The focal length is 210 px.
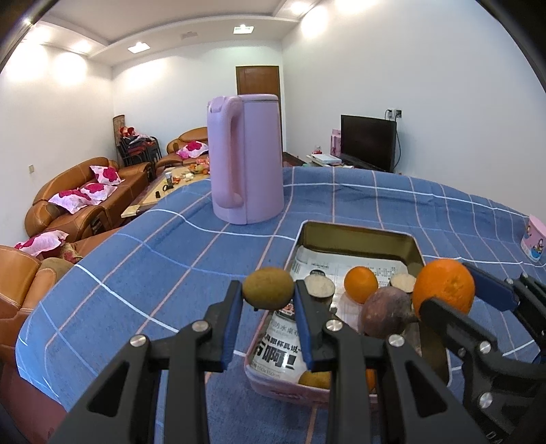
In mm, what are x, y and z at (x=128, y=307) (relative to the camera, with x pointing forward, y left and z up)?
(187, 156, -84)

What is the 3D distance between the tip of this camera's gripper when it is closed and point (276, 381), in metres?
0.060

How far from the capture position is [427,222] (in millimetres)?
323

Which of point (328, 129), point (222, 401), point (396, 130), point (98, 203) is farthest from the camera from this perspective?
point (328, 129)

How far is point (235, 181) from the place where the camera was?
0.312 meters

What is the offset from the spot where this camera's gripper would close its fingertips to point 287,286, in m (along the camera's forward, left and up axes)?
(-0.021, -0.011, 0.007)

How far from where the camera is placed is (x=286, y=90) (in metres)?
3.466

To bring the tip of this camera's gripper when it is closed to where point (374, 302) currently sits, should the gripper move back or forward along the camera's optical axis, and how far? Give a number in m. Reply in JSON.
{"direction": "forward", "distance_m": 0.022}

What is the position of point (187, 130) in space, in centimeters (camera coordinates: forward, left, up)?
(350.1, 153.9, 199.2)

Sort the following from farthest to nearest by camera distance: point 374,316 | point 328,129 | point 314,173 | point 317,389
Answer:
1. point 328,129
2. point 314,173
3. point 374,316
4. point 317,389

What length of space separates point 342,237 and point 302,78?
3.560 metres

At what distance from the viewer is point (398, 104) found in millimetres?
1214

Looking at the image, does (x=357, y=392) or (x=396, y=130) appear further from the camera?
(x=396, y=130)

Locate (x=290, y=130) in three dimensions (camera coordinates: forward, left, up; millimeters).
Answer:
(3755, -472, 2040)

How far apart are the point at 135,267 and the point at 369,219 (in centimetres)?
38.4

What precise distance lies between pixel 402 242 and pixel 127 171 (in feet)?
11.185

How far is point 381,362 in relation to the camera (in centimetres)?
6.0

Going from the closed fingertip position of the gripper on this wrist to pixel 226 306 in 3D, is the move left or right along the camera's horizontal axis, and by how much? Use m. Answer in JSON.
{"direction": "left", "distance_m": 0.019}

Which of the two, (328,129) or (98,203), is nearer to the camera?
(98,203)

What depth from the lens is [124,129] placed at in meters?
2.850

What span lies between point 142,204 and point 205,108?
300.0cm

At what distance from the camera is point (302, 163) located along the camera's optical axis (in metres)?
3.418

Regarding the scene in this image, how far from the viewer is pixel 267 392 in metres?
0.115

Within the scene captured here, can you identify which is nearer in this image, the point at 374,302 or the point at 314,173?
the point at 374,302

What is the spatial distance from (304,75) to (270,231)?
344.4 centimetres

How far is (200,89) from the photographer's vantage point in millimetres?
3187

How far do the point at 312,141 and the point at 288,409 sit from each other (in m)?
3.347
